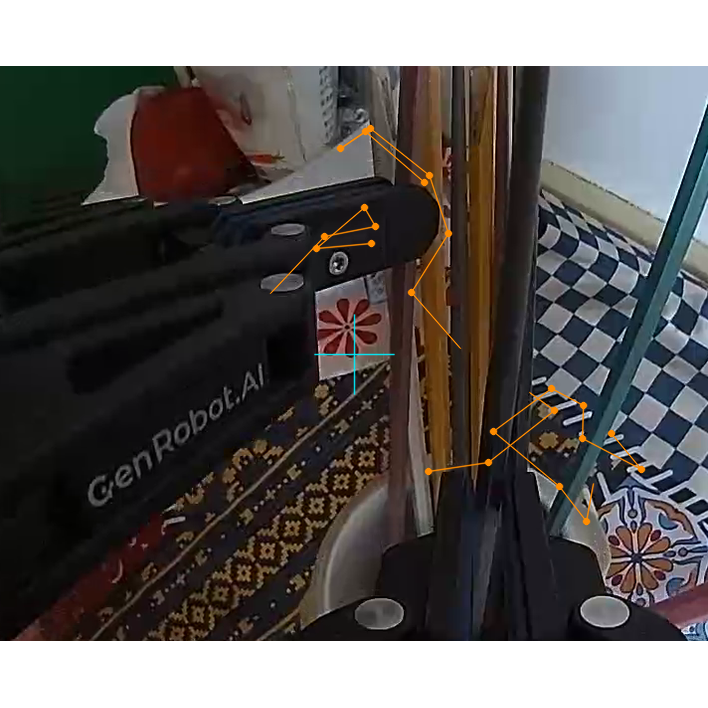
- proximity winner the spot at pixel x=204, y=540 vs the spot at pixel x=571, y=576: The spot at pixel x=571, y=576
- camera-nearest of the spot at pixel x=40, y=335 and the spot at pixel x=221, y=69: The spot at pixel x=40, y=335
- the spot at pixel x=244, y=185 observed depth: 35.7 centimeters
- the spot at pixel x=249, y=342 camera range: 8.5 centimeters
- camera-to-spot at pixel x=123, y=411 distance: 6.8 centimeters
